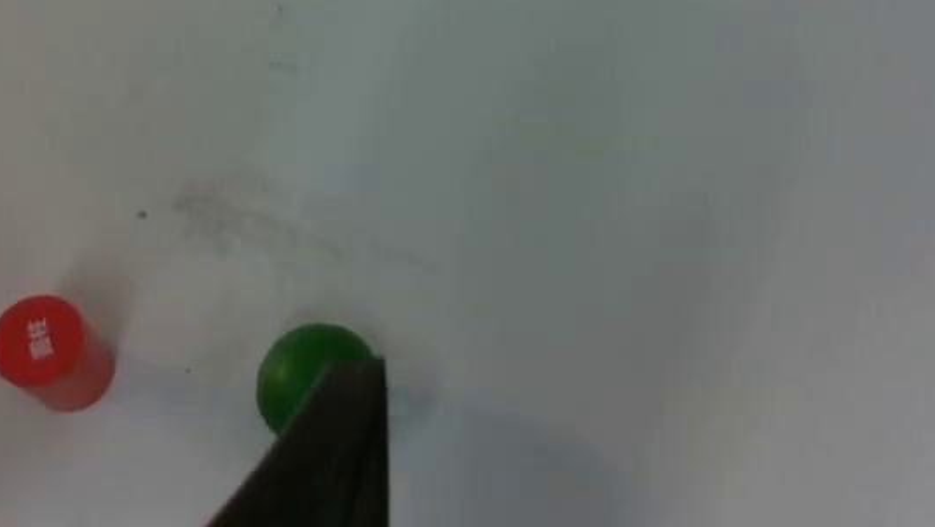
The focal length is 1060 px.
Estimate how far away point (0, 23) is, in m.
0.451
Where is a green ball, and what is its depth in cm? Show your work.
Position in the image: (302, 370)
Edge pixels: (256, 404), (351, 330)
Size in the image = √((351 − 256)² + (404 − 330)²) = 120 px
True size ≈ 4.2 cm
Distance = focal length × true size / size in the image = 1060 × 4.2 / 120 = 37.1 cm
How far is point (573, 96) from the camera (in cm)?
47.3
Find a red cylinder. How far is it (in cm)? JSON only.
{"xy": [39, 346], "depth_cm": 34.2}
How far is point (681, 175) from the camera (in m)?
0.464
